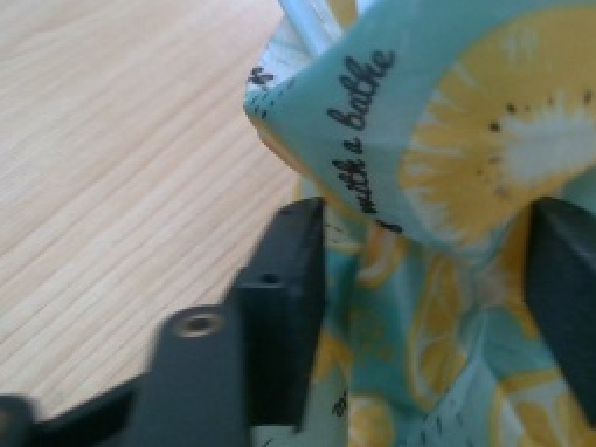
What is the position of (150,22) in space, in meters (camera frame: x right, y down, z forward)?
(-0.063, -0.088, 0.230)

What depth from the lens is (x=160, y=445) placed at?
53 mm

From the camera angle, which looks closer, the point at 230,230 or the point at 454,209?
the point at 454,209

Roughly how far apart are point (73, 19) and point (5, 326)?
0.483 ft

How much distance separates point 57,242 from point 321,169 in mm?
128

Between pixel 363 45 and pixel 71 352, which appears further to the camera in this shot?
pixel 71 352

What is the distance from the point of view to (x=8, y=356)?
6.56 inches

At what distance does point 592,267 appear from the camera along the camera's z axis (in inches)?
2.76

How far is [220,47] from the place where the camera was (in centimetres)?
20.8

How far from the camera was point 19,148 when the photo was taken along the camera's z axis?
0.699 feet

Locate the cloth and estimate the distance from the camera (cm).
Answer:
(583, 139), 8.9 cm

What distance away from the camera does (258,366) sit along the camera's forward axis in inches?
3.09

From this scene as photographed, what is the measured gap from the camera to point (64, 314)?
16.8 cm

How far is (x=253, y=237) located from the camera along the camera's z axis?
0.527ft

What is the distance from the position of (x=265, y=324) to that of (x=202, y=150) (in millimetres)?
119

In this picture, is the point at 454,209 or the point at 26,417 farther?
the point at 454,209

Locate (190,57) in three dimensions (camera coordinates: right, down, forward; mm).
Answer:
(-43, -67, 211)
